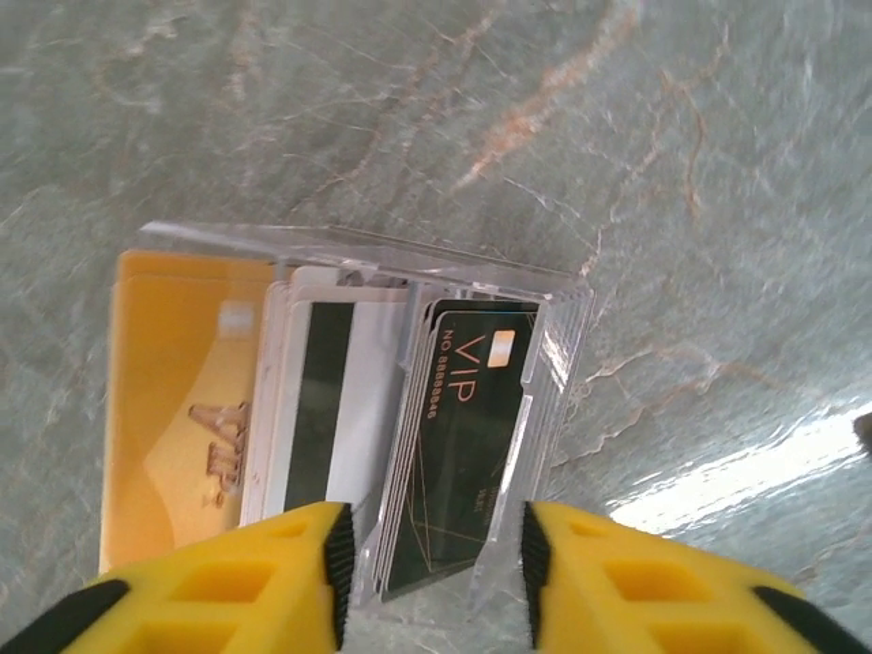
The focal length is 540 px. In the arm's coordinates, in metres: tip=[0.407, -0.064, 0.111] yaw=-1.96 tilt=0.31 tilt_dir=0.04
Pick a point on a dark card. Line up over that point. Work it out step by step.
Dark card: pixel (457, 448)
Going straight down, the gripper lands at: (464, 417)
Error right in the picture: about -0.003 m
Error up in the picture: about -0.010 m
Picture right, in the arm's axes = (cos(yaw), sin(yaw)) = (cos(-1.96), sin(-1.96)) = (-0.379, -0.925)
Picture up, in the arm's axes = (-sin(yaw), cos(yaw)) = (0.925, -0.379)
Move = error right * picture right + error up * picture up = -0.003 * (-0.379, -0.925) + (-0.010) * (0.925, -0.379) = (-0.008, 0.007) m
Goal = tip + move = (0.407, -0.064) + (-0.008, 0.007) = (0.399, -0.057) m
Distance to move = sqrt((-0.008)^2 + 0.007^2) = 0.011 m
Lined up already (within 0.02 m)? 0.011 < 0.02, so yes
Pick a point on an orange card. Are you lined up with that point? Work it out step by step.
Orange card: pixel (170, 408)
Going straight down, the gripper lands at: (464, 417)
Error right in the picture: about -0.075 m
Error up in the picture: about 0.007 m
Picture right, in the arm's axes = (cos(yaw), sin(yaw)) = (cos(-1.96), sin(-1.96)) = (-0.379, -0.925)
Picture up, in the arm's axes = (-sin(yaw), cos(yaw)) = (0.925, -0.379)
Move = error right * picture right + error up * picture up = -0.075 * (-0.379, -0.925) + 0.007 * (0.925, -0.379) = (0.035, 0.067) m
Goal = tip + move = (0.407, -0.064) + (0.035, 0.067) = (0.442, 0.003) m
Distance to move = sqrt(0.035^2 + 0.067^2) = 0.076 m
Lined up (within 0.02 m)? 0.076 >= 0.02, so no
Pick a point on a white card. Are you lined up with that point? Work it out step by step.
White card: pixel (327, 408)
Going straight down, the gripper lands at: (464, 417)
Error right in the picture: about -0.035 m
Error up in the picture: about 0.006 m
Picture right, in the arm's axes = (cos(yaw), sin(yaw)) = (cos(-1.96), sin(-1.96)) = (-0.379, -0.925)
Picture up, in the arm's axes = (-sin(yaw), cos(yaw)) = (0.925, -0.379)
Move = error right * picture right + error up * picture up = -0.035 * (-0.379, -0.925) + 0.006 * (0.925, -0.379) = (0.019, 0.030) m
Goal = tip + move = (0.407, -0.064) + (0.019, 0.030) = (0.426, -0.034) m
Distance to move = sqrt(0.019^2 + 0.030^2) = 0.036 m
Lined up (within 0.02 m)? 0.036 >= 0.02, so no
